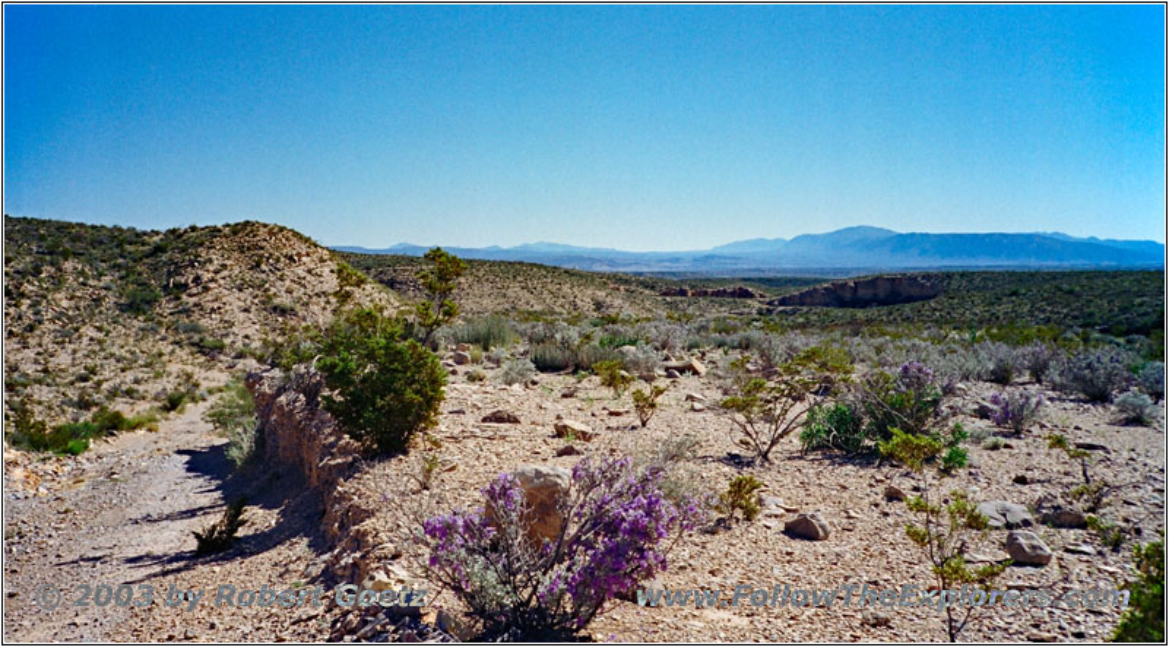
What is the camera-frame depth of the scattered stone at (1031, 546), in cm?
502.0
